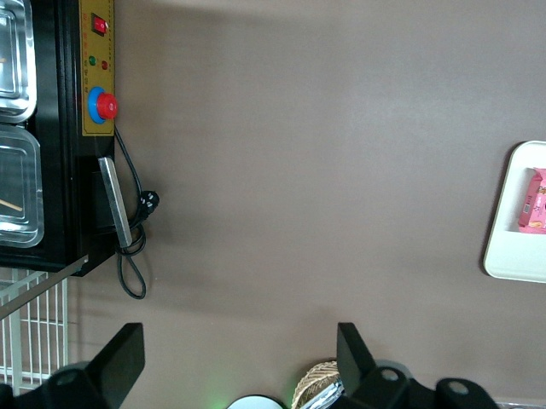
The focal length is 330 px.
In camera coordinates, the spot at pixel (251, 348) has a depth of six hundred ninety-one millimetres.
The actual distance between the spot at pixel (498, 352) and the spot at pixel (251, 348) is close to five hundred five millimetres.
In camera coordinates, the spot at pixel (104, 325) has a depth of seven hundred millimetres.
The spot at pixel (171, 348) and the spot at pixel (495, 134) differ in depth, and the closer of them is the spot at pixel (495, 134).
